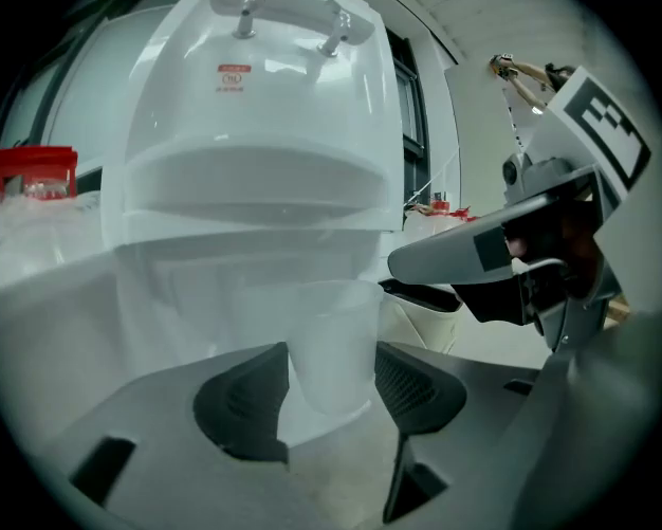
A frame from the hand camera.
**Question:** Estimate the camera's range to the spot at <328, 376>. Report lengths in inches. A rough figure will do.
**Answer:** 3 inches

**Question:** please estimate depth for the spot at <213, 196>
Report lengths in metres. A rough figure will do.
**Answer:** 0.09 metres

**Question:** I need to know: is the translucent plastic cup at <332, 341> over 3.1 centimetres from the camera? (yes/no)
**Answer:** Yes

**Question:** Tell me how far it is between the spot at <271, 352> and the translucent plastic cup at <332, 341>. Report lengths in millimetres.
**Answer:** 32 millimetres

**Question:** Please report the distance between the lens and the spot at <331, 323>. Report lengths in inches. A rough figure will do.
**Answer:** 3 inches

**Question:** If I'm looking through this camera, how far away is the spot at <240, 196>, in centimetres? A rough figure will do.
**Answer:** 9 centimetres

